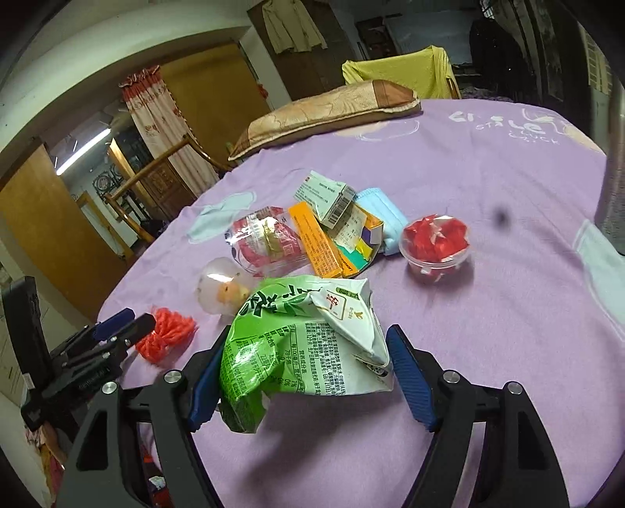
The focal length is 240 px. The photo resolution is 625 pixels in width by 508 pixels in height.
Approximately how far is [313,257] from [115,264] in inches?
72.18

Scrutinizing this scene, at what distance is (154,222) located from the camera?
10.382 ft

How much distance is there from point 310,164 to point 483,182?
30.7 centimetres

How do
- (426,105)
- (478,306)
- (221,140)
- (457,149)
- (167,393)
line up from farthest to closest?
(221,140) > (426,105) > (457,149) > (478,306) > (167,393)

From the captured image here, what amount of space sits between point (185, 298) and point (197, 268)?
56 millimetres

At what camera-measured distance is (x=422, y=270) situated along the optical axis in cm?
15.5

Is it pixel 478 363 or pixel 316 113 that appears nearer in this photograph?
pixel 478 363

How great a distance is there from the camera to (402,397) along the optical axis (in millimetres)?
120

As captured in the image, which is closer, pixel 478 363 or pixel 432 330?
pixel 478 363

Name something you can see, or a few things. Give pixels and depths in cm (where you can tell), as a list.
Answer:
- white-green box (328, 195): 23.0 cm
- blue cloth (385, 218): 19.9 cm
- clear red wrapper (265, 242)
- orange box (316, 238): 21.8 cm
- crumpled green drink carton (305, 344): 9.7 cm

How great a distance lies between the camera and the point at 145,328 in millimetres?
173

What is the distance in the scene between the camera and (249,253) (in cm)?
22.0

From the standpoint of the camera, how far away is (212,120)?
1.75m

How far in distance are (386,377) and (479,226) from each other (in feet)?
0.56

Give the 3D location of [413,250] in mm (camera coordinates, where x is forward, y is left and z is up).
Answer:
(162, -71, 12)

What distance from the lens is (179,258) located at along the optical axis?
37.0cm

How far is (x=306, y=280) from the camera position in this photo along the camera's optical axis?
115mm

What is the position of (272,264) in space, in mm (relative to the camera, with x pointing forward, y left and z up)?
(228, 39, 2)
